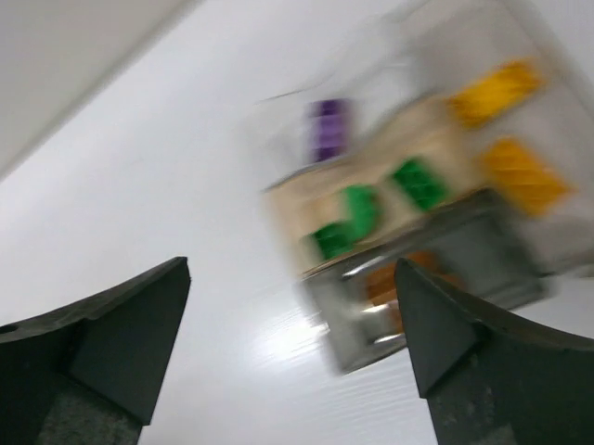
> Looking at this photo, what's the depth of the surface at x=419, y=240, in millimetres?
The surface at x=419, y=240 is at a depth of 315 mm.
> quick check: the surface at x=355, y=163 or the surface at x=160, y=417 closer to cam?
Weighing the surface at x=355, y=163 against the surface at x=160, y=417 for camera distance, the nearer is the surface at x=355, y=163.
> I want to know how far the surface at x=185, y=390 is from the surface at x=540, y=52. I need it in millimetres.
Between the surface at x=185, y=390 and the surface at x=540, y=52, the distance is 484 mm.
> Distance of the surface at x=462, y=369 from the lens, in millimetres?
The depth of the surface at x=462, y=369 is 84 mm.
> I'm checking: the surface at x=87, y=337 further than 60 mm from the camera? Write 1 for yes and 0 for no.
1
